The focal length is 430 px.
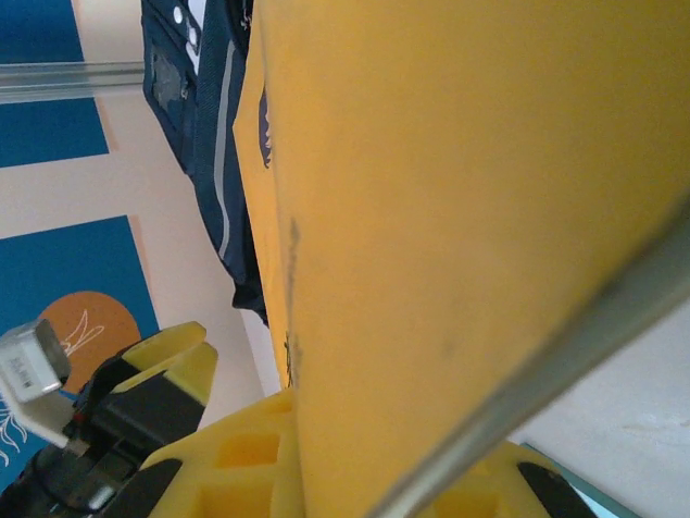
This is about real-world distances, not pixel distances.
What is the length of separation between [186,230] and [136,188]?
10.7cm

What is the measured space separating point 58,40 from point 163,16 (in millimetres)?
331

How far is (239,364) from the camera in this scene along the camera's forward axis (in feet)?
2.54

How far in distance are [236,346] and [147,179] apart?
1.095 feet

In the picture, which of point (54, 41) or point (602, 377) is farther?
point (54, 41)

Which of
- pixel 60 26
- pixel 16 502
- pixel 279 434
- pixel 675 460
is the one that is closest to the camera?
pixel 279 434

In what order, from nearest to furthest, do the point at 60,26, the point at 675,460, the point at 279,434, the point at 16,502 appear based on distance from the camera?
the point at 279,434, the point at 675,460, the point at 16,502, the point at 60,26

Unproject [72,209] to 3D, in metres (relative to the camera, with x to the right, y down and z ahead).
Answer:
(-0.442, -0.080, 0.684)

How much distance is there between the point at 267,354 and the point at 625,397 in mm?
536

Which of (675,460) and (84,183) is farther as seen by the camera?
(84,183)

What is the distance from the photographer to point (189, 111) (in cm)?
41.7

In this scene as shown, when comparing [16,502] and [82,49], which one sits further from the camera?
[82,49]

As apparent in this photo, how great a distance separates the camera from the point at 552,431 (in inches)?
7.51

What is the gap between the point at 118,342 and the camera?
69.5 centimetres

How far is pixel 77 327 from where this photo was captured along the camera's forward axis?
0.67m

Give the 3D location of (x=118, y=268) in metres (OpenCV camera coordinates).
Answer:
(-0.376, 0.015, 0.705)

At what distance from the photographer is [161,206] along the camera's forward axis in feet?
2.43

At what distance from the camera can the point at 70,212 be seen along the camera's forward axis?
683 mm

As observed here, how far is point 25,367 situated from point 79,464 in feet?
0.23

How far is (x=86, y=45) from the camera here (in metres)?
0.64

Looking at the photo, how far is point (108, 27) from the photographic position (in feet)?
2.01

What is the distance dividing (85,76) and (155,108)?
292 mm

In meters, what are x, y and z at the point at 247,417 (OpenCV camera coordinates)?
(-0.018, 0.029, 0.077)
